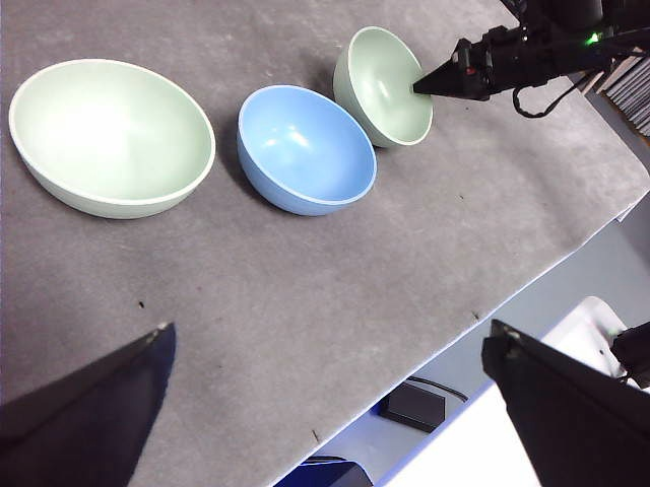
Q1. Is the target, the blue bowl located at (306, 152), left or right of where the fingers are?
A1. Going by the photo, left.

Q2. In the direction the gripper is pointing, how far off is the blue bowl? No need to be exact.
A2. 37 centimeters ahead.

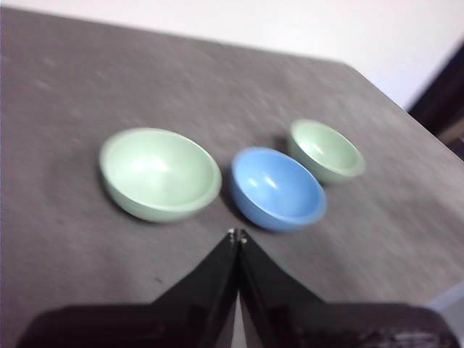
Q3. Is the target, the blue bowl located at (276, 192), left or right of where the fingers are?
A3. Going by the photo, right.

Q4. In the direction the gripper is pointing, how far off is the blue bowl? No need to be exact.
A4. 36 centimeters ahead.

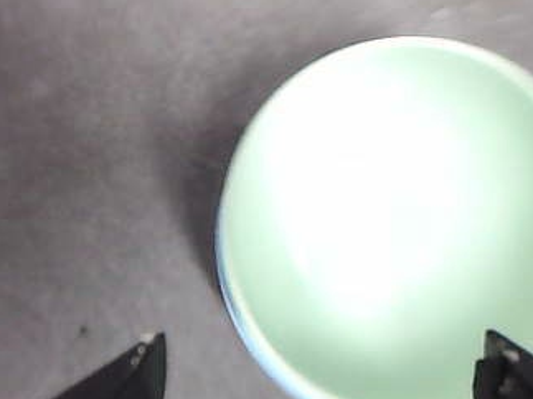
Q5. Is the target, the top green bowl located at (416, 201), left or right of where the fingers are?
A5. Going by the photo, right.

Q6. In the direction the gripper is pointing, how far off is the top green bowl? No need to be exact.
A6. 22 centimeters ahead.

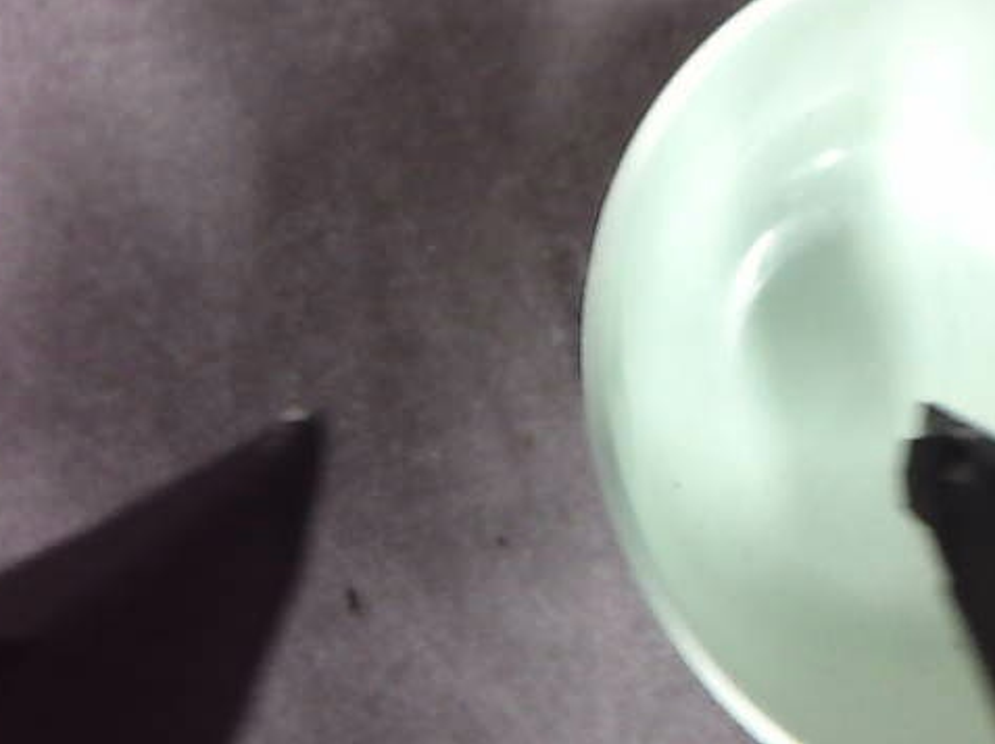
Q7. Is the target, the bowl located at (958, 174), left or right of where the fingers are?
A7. Going by the photo, right.

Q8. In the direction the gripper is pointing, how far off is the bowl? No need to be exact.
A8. 8 centimeters ahead.

